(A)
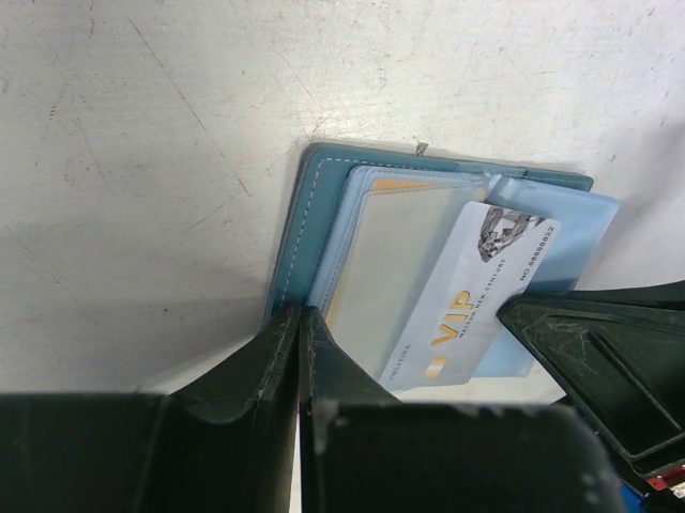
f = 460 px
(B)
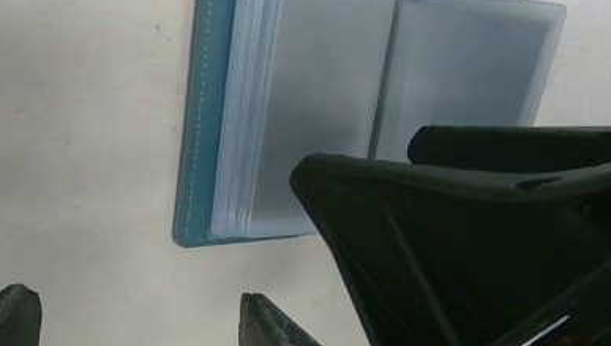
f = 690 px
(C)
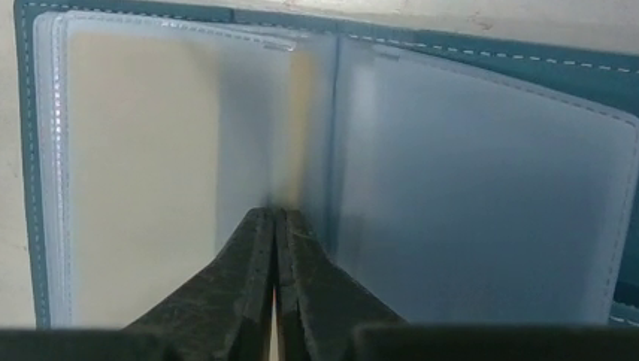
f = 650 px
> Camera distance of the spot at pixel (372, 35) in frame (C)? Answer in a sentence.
Measured from the camera, the spot at pixel (372, 35) in frame (C) is 5.4in away.
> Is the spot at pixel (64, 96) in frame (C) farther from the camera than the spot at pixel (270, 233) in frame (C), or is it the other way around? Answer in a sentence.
As for the spot at pixel (64, 96) in frame (C) and the spot at pixel (270, 233) in frame (C), the farther away is the spot at pixel (64, 96) in frame (C).
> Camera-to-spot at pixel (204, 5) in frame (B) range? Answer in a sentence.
The distance from the camera to the spot at pixel (204, 5) in frame (B) is 9.2in.
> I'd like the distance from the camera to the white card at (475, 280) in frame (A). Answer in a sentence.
The distance from the camera to the white card at (475, 280) in frame (A) is 7.3in.
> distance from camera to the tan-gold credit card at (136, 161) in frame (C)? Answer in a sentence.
The distance between the lens and the tan-gold credit card at (136, 161) in frame (C) is 6.0in.
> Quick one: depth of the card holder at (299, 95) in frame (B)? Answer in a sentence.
The depth at the card holder at (299, 95) in frame (B) is 10.1in.
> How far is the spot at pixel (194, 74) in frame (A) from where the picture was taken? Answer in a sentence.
The spot at pixel (194, 74) in frame (A) sits 3.9in from the camera.
